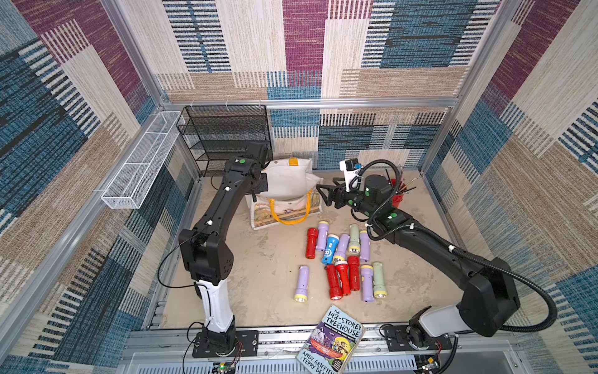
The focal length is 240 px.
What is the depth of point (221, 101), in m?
0.950
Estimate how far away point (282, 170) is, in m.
0.995
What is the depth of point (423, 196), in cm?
113.5
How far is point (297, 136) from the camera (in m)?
1.116
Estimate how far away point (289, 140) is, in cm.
113.0
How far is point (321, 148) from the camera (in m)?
1.177
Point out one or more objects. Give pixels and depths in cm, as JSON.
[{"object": "purple flashlight", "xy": [367, 274], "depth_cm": 85.8}, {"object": "purple flashlight", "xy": [323, 226], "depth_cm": 98.8}, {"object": "purple flashlight", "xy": [339, 254], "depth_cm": 90.7}, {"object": "white wire mesh basket", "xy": [157, 141], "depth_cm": 87.0}, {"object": "blue flashlight", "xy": [331, 245], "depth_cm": 93.2}, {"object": "purple flashlight lone", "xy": [303, 269], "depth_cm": 87.1}]
